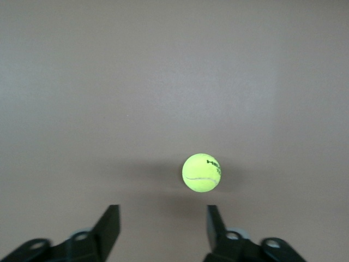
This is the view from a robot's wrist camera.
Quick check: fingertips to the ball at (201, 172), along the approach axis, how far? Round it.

Still 0.17 m.

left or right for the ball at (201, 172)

The ball at (201, 172)? right.

